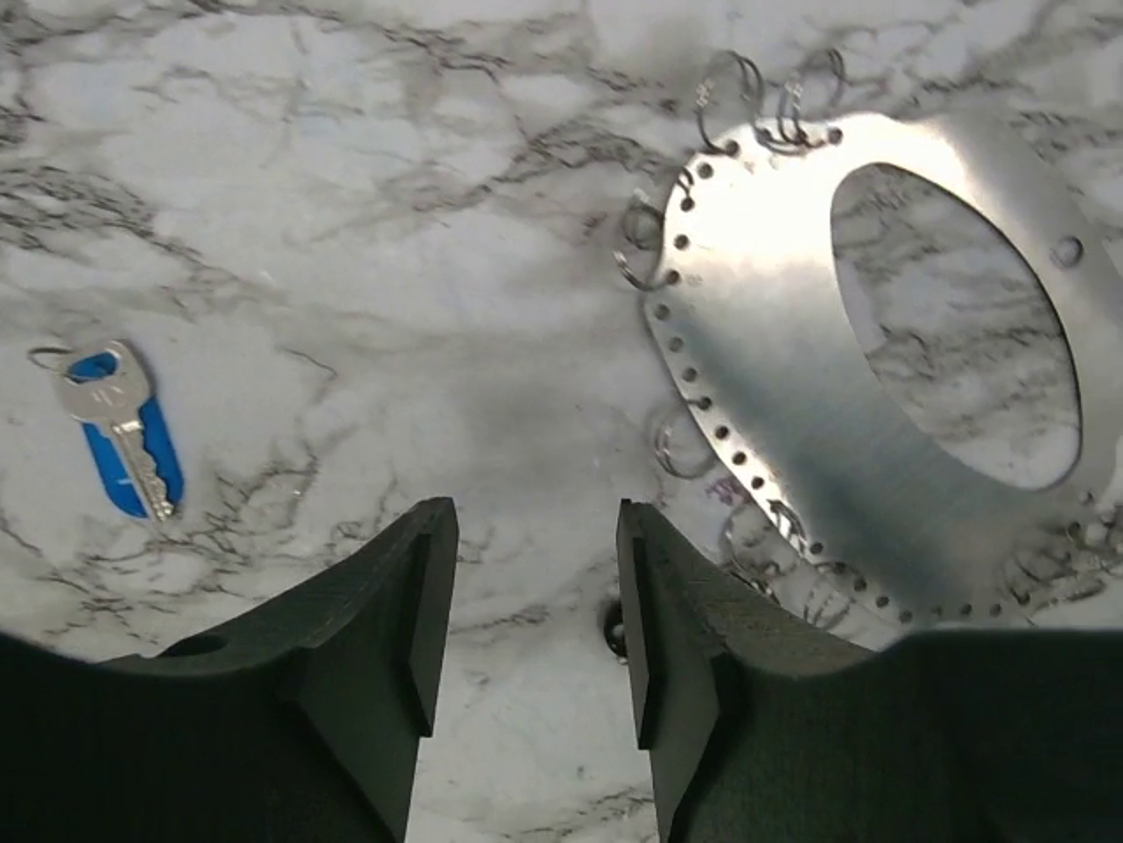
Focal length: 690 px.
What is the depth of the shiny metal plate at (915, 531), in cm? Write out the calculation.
Actual size ≈ 14.6 cm
Opposite edges: (883, 116), (883, 613)
Size in pixels = 613 - 116 = 497 px
Distance from the camera = focal length · actual size / size in pixels = 690 · 14.6 / 497 = 20.3 cm
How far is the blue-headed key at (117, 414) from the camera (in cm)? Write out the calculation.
Actual size ≈ 5.3 cm
Opposite edges: (84, 348), (168, 516)
Size in pixels = √((168 - 84)² + (516 - 348)²) = 188 px
Distance from the camera = focal length · actual size / size in pixels = 690 · 5.3 / 188 = 19.5 cm
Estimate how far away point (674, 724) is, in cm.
9.1
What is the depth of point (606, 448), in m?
0.202
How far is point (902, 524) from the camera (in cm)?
20.9
